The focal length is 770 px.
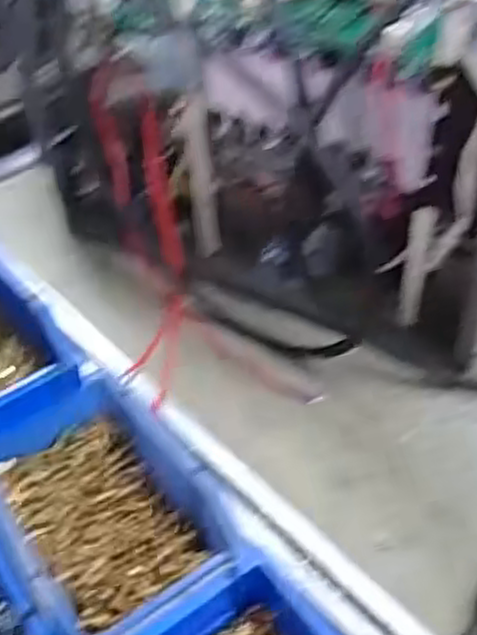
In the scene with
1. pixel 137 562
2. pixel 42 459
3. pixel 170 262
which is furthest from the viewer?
pixel 170 262

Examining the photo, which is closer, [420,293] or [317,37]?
[317,37]

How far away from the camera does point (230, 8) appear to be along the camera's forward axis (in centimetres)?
63.0

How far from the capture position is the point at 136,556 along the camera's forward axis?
0.48 meters

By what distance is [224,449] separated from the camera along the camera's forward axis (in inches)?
23.46

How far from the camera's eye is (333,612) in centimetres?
50.9

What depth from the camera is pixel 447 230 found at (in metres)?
0.61

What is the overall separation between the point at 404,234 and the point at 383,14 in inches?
7.26

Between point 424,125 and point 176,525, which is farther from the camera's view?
point 424,125

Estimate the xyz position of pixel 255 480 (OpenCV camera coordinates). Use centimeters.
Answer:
(1.3, 12.5, 57.8)

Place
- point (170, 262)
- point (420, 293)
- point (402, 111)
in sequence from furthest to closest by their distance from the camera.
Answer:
point (170, 262) → point (420, 293) → point (402, 111)

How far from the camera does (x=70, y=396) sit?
0.54 m

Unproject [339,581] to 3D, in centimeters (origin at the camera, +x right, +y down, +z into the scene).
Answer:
(7.1, 18.4, 52.1)

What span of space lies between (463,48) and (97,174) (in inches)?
15.00

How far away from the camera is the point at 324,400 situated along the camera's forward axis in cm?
65.2

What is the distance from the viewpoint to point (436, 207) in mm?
613

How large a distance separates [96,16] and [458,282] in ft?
1.24

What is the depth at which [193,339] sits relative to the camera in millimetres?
712

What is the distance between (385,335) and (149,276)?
239mm

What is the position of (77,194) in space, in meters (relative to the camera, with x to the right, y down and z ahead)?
(-0.164, -0.125, 0.804)

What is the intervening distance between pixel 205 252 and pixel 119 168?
4.71 inches

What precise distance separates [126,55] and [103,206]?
0.504 ft

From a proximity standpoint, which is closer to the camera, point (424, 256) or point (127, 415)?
point (127, 415)
